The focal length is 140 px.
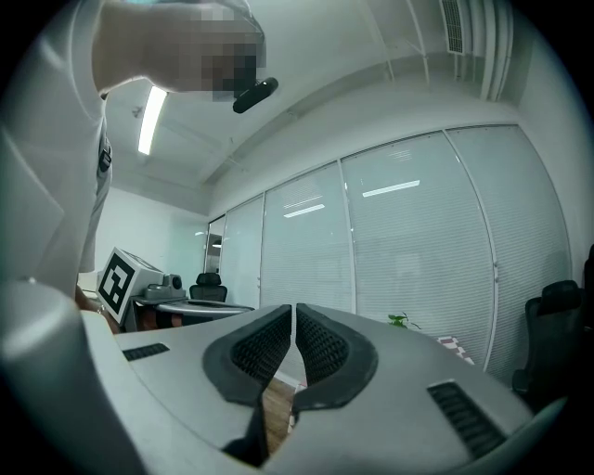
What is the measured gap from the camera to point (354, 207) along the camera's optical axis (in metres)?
1.163

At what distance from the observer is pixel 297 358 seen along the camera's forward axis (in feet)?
3.695

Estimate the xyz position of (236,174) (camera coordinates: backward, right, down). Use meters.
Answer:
(-2.558, -1.227, -1.198)

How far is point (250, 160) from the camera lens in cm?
237.3

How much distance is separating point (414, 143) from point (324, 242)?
1.263 metres

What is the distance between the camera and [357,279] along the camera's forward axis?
1.028 metres

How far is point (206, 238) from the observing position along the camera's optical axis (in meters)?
2.856

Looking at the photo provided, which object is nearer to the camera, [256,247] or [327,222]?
[327,222]

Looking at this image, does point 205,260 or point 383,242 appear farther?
point 205,260

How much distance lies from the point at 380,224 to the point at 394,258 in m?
0.282

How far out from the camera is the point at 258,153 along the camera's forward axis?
88.98 inches

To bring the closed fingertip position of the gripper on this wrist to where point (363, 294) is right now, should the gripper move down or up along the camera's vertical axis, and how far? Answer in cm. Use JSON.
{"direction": "down", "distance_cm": 41.3}

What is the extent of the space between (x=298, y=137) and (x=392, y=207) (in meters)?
1.576

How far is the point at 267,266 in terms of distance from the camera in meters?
1.578

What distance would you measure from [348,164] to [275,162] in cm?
110.1

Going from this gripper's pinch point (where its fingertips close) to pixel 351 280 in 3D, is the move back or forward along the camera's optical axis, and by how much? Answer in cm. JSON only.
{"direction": "forward", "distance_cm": 93.2}

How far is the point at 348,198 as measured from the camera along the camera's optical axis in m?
1.208

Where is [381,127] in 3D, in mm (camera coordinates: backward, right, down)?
(-1103, 870, -1102)

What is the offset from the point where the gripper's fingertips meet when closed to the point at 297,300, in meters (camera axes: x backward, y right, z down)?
(-1.171, 0.008, 0.581)

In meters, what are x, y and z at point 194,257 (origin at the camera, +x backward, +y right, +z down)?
(-2.596, -2.209, 0.493)

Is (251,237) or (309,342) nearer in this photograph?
(309,342)

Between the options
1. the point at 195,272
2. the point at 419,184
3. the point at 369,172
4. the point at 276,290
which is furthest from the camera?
the point at 195,272

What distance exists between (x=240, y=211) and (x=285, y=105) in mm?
1709

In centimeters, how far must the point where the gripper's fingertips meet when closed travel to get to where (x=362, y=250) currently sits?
108.7

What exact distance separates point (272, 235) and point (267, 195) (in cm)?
59.7

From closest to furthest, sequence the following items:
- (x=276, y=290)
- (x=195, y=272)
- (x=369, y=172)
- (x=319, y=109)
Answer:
(x=369, y=172) < (x=276, y=290) < (x=319, y=109) < (x=195, y=272)

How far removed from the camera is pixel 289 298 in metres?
1.331
